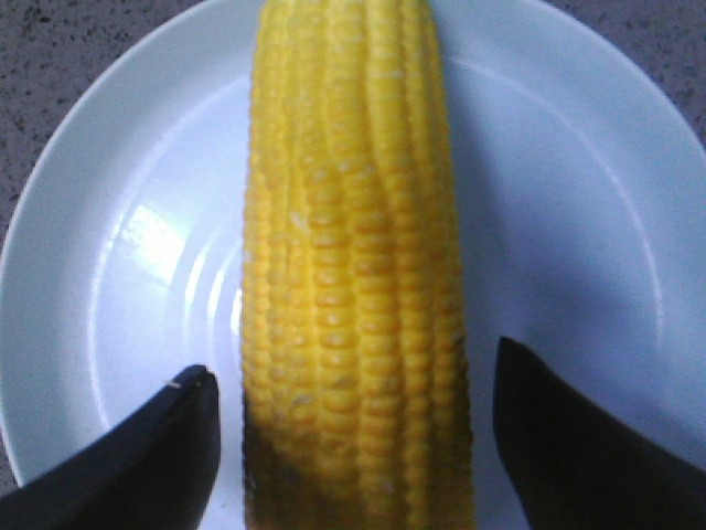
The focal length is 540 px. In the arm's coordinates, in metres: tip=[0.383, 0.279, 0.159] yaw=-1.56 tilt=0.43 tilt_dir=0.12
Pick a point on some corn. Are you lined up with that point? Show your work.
Corn: pixel (356, 383)
Spot straight below the gripper: (363, 401)
Offset right in the image ≈ 0.000 m
Offset up in the image ≈ 0.007 m
Image right, in the arm's axes = (cos(yaw), sin(yaw)) = (cos(-1.56), sin(-1.56)) = (0.011, -1.000)
Image up, in the arm's axes = (-sin(yaw), cos(yaw)) = (1.000, 0.011)
Move = offset right · image right + offset up · image up = 0.000 · (0.011, -1.000) + 0.007 · (1.000, 0.011) = (0.007, 0.000) m
New position = tip + move = (0.383, 0.279) + (0.007, 0.000) = (0.390, 0.279) m
Distance to move = √(0.007² + 0.000²) = 0.007 m
Lined up (within 0.02 m)? 0.007 < 0.02, so yes
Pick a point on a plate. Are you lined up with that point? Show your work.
Plate: pixel (581, 168)
Spot straight below the gripper: (363, 401)
Offset right in the image ≈ 0.059 m
Offset up in the image ≈ 0.055 m
Image right, in the arm's axes = (cos(yaw), sin(yaw)) = (cos(-1.56), sin(-1.56)) = (0.011, -1.000)
Image up, in the arm's axes = (-sin(yaw), cos(yaw)) = (1.000, 0.011)
Move = offset right · image right + offset up · image up = 0.059 · (0.011, -1.000) + 0.055 · (1.000, 0.011) = (0.056, -0.058) m
New position = tip + move = (0.383, 0.279) + (0.056, -0.058) = (0.439, 0.221) m
Distance to move = √(0.056² + (-0.058)²) = 0.081 m
Lined up (within 0.02 m)? 0.081 ≥ 0.02, so no
